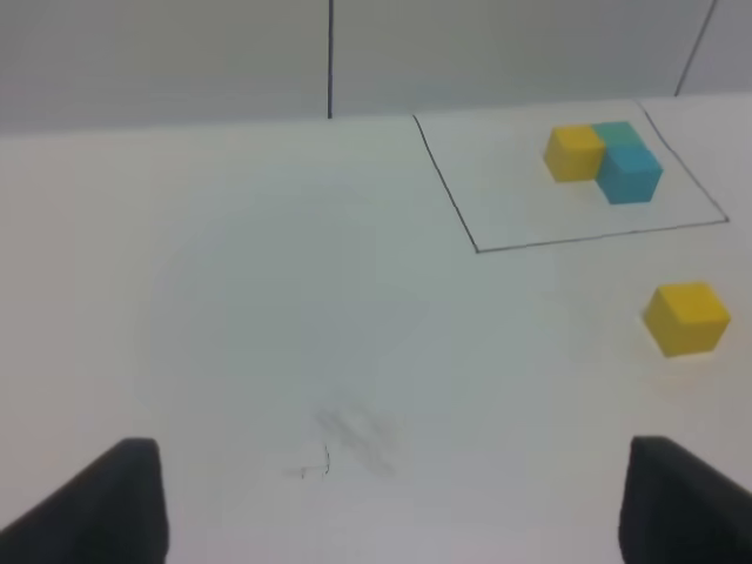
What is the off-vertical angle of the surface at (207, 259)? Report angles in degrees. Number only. 90
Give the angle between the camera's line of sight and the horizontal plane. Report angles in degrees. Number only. 46
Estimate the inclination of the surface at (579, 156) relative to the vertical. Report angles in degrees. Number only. 4
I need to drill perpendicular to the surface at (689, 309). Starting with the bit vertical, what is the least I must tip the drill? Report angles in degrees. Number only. 5
